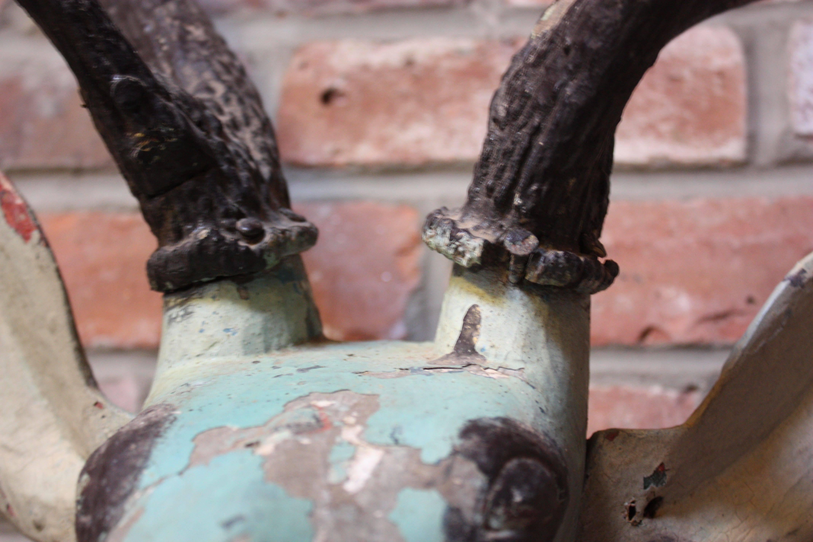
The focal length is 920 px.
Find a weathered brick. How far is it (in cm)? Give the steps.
Position in the image: (459, 95)
Edges: (280, 101), (742, 101)
Size in the image = 742 - 280 = 462 px
Physical size ≈ 20.3 cm
Depth = focal length · physical size / size in the image = 920 · 20.3 / 462 = 40.4 cm
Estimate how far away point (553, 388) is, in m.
0.260
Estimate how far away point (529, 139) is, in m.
0.256
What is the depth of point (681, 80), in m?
0.397
